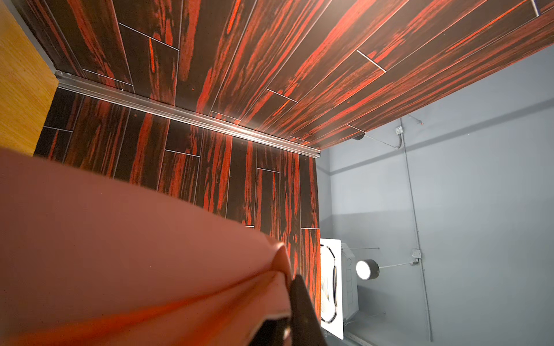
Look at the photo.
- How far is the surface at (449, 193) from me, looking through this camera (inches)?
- 86.1 inches.
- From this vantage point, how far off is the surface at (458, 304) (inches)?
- 78.8 inches.
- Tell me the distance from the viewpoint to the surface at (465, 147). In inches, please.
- 83.5 inches.
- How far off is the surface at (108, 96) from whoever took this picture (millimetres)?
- 593 millimetres.
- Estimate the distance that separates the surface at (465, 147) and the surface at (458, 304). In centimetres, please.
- 155.2 centimetres.
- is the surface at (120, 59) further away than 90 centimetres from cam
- No.
